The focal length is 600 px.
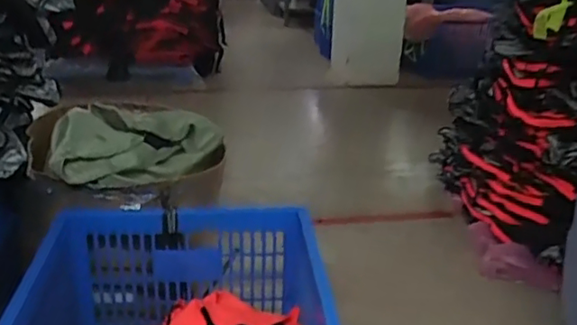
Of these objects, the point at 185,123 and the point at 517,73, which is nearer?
the point at 185,123

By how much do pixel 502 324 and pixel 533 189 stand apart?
0.515 m

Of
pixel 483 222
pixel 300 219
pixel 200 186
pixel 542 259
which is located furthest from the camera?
pixel 483 222

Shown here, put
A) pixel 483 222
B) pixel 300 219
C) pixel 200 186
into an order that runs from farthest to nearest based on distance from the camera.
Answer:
1. pixel 483 222
2. pixel 200 186
3. pixel 300 219

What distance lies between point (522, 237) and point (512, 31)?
775 mm

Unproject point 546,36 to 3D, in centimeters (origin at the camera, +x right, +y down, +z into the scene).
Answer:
(92.4, -45.0, 212.8)

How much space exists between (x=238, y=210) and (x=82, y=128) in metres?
0.458

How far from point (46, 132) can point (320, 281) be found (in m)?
1.023

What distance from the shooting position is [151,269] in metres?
1.547

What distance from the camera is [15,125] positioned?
1631mm

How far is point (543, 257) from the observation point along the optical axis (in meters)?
2.011

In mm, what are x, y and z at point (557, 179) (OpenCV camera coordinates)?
(921, 57, 2037)

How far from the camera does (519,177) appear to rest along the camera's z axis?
2.172 m

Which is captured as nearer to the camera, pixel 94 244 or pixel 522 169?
pixel 94 244

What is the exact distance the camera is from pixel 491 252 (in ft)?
6.836

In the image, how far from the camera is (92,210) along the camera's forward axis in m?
1.481

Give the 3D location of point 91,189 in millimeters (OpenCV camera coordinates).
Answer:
(-491, 66, 1485)

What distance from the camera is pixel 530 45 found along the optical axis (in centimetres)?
219.2

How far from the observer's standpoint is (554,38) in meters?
2.076

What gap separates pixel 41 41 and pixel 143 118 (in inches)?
14.11

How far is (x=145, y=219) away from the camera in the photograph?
1481mm

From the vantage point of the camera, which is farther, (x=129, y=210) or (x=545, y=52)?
(x=545, y=52)

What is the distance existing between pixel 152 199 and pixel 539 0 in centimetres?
157.3
